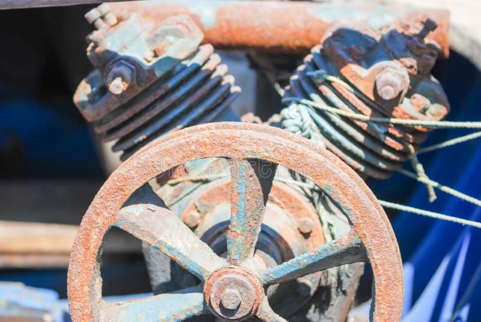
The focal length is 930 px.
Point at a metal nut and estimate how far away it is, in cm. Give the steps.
Pixel: (120, 77)
Endpoints: (111, 92), (128, 63)
Apparent size = sqrt((128 - 111)**2 + (92 - 63)**2) = 34 px
Physical size ~ 3.3 cm
Distance = focal length * physical size / apparent size = 930 * 3.3 / 34 = 90.3 cm
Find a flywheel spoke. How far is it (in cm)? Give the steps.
Pixel: (166, 232)
Endpoints: (127, 201), (214, 270)
Apparent size = sqrt((214 - 127)**2 + (270 - 201)**2) = 111 px
Physical size ~ 9.7 cm
Distance = focal length * physical size / apparent size = 930 * 9.7 / 111 = 81.3 cm
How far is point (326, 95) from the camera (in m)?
0.931
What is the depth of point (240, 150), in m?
0.781
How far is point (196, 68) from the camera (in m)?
0.938
